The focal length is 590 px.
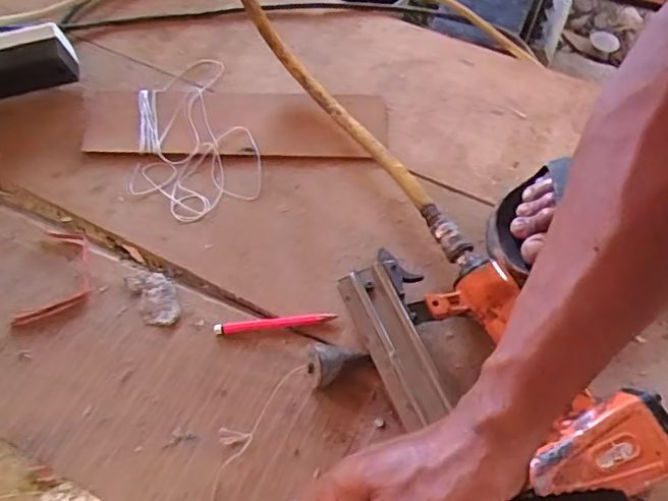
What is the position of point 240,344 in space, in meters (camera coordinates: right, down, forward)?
(-0.078, 0.079, 0.499)

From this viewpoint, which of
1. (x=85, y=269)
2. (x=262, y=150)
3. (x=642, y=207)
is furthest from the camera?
(x=262, y=150)

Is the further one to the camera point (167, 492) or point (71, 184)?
point (71, 184)

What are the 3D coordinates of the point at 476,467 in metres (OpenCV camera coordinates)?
(0.072, 0.110, 0.302)

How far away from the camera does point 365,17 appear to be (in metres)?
0.697

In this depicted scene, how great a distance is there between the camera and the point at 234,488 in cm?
44.1

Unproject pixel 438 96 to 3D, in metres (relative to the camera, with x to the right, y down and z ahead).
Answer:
(0.111, -0.164, 0.630)

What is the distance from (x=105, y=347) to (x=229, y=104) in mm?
275

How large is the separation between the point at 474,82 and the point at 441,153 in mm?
104

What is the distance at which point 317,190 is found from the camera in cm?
56.8

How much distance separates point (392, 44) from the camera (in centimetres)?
68.3

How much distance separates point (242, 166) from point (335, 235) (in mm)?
121

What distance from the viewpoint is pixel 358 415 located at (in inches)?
18.22

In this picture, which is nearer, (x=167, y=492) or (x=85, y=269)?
(x=167, y=492)

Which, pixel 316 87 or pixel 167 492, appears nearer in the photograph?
pixel 167 492

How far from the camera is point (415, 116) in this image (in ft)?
2.018

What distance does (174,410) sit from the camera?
18.57 inches

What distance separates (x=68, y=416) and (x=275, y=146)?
1.003ft

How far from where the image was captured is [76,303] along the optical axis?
1.698ft

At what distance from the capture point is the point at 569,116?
2.018 ft

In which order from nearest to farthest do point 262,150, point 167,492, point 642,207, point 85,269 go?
point 642,207 → point 167,492 → point 85,269 → point 262,150

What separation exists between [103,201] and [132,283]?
0.096 m

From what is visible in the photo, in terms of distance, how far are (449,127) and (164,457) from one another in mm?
408
